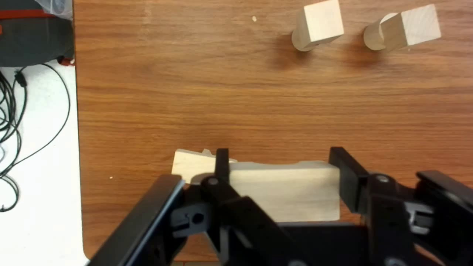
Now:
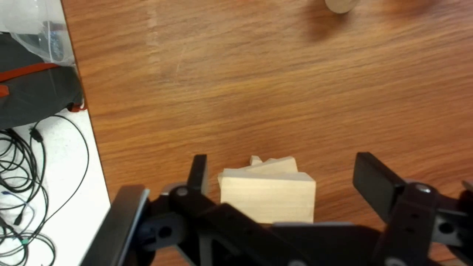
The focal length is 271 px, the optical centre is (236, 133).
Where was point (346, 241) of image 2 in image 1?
on the gripper
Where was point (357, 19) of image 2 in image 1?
[313, 59]
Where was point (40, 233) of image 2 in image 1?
[6, 175]
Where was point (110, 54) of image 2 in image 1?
[105, 38]
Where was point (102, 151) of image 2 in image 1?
[81, 117]
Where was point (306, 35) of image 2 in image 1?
[270, 62]
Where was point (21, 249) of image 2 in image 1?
out of view
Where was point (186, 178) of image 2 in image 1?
[147, 155]
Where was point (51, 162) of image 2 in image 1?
[31, 109]
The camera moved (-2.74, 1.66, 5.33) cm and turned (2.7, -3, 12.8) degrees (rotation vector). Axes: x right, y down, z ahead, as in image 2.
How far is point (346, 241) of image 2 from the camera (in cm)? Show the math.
Same point in image 1: it moves with the camera, so can't triangulate
Estimated depth ≈ 8.8 cm
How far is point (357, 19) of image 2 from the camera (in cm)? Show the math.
Same point in image 1: (313, 59)
Lens distortion: small
Corrected for the turn = (313, 59) rotated by (-2.7, 3, -12.8) degrees = (310, 55)
Parallax in x = 310 - 357 = -47 px
Pixels from centre = 310 - 236 = 74 px
Depth = (focal length × move right - pixels from centre × move ahead) / parallax = (271 × (-2.74) - 74 × 5.33) / (-47) = (-742.54 - 394.42) / (-47) = -1136.96 / (-47) = 24.2 cm
